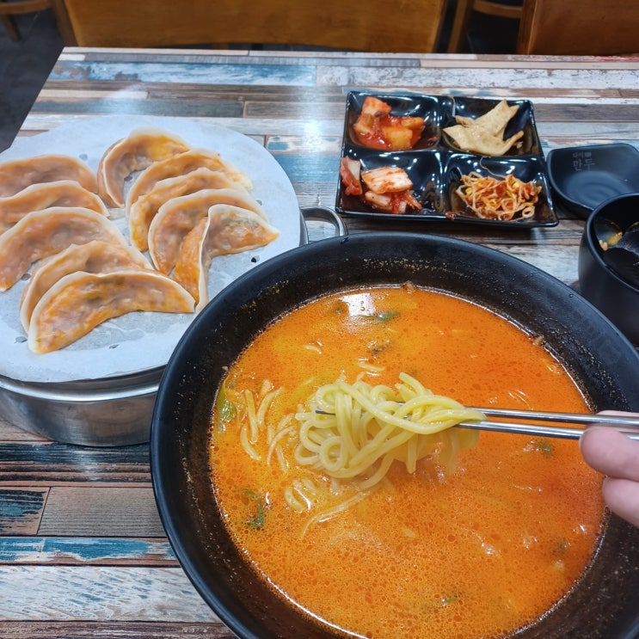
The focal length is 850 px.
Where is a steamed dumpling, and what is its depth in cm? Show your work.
Location: (100, 304)
Edge pixels: (29, 325), (177, 284)
Size in pixels = √((177 − 29)² + (325 − 284)²) = 154 px
Real size ≈ 9.3 cm
Distance from the camera = focal length × real size / size in pixels = 850 × 9.3 / 154 = 51.3 cm
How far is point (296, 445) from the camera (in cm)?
42.6
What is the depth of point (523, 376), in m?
0.447
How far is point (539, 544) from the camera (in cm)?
39.6
